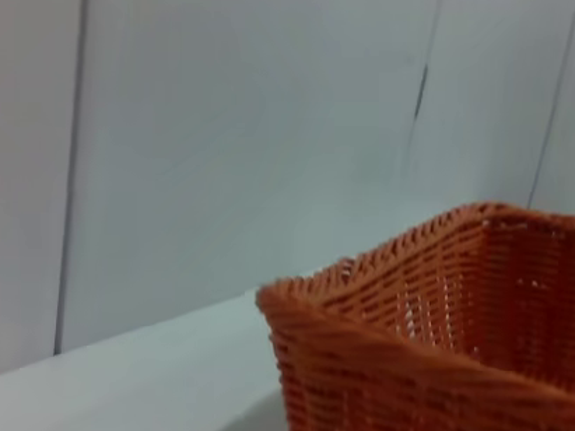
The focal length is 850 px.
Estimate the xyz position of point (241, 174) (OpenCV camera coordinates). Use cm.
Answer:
(-4.0, -3.6, 73.5)

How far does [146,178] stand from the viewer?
63.5 centimetres

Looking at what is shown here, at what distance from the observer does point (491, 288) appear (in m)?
0.66

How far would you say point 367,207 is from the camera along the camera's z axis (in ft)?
3.13

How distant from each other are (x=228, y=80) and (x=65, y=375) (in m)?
0.26

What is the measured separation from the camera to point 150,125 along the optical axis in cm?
62.1

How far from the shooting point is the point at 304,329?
1.231 ft

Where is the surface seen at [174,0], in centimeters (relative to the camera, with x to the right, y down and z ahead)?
(-8.0, -15.0, 60.5)

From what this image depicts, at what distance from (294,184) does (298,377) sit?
1.422 ft

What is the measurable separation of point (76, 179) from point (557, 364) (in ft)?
1.25

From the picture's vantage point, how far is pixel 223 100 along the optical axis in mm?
684

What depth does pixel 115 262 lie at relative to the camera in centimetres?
63.4

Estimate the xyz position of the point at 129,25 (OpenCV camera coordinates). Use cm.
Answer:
(-10.6, -12.7, 57.5)

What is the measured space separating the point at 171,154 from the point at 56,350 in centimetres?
17.1

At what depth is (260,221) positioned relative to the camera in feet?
2.57

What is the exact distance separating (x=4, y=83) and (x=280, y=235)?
14.50 inches

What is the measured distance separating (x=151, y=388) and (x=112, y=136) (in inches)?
7.02

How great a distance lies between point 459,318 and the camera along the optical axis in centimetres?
63.7
